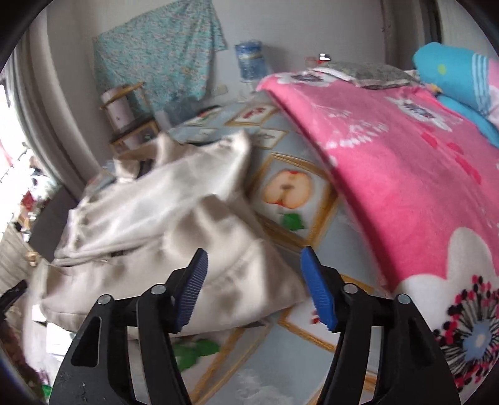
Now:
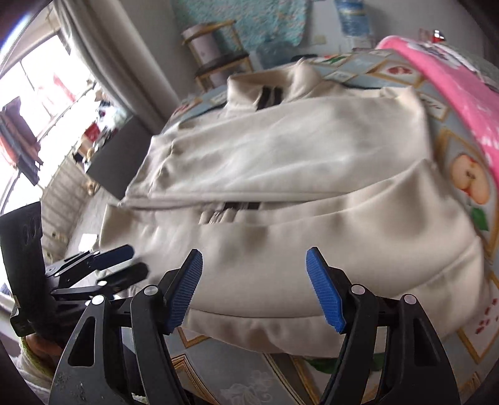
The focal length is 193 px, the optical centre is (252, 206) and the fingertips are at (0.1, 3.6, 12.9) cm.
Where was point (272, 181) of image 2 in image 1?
[131, 234]
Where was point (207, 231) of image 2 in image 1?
[96, 273]
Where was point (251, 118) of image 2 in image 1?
[126, 191]
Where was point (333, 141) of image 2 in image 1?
[166, 199]
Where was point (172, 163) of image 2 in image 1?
[82, 230]
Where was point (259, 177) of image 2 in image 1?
[124, 233]
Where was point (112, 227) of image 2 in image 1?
[51, 281]
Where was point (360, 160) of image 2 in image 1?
[174, 209]
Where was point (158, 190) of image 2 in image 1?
[74, 251]
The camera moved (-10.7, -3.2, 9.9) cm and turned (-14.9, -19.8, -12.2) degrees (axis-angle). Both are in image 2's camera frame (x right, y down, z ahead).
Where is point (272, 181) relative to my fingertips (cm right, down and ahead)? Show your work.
In image 1: (131, 234)
Lens distortion: too large to triangulate
Depth by eye ≈ 17.9 cm
Right of the camera = (x − centre x) × depth ÷ focal length = (272 − 252) × 17.9 ÷ 193 = 1.9 cm
Down from the camera = (y − centre y) × depth ÷ focal length = (181 − 206) × 17.9 ÷ 193 = -2.3 cm
Offset = (right, down, depth) − fingertips = (1.9, -2.3, 17.9) − (0.1, 3.6, 12.9) = (1.8, -5.9, 5.0) cm
Would the fingertips close on that exact spot? no
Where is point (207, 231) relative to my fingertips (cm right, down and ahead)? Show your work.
In image 1: (96, 273)
Lens distortion: too large to triangulate
Depth by eye ≈ 18.8 cm
Right of the camera = (x − centre x) × depth ÷ focal length = (207 − 252) × 18.8 ÷ 193 = -4.4 cm
Down from the camera = (y − centre y) × depth ÷ focal length = (231 − 206) × 18.8 ÷ 193 = 2.4 cm
Offset = (right, down, depth) − fingertips = (-4.4, 2.4, 18.8) − (0.1, 3.6, 12.9) = (-4.5, -1.2, 5.9) cm
Would the fingertips close on that exact spot? no
